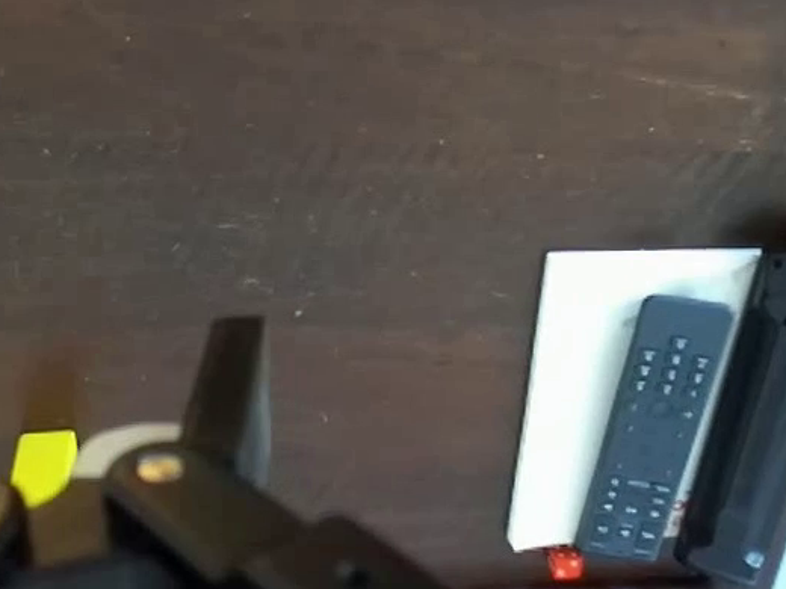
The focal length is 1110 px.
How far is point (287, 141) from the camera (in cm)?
48.9
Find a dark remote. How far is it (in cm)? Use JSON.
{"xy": [656, 431], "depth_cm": 55.5}
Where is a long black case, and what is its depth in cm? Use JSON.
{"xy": [776, 417], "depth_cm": 53.8}
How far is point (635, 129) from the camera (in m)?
0.500
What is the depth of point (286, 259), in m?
0.516
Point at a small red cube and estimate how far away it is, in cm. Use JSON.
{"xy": [566, 565], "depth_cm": 60.4}
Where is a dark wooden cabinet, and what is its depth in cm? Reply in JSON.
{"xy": [312, 177], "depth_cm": 49.9}
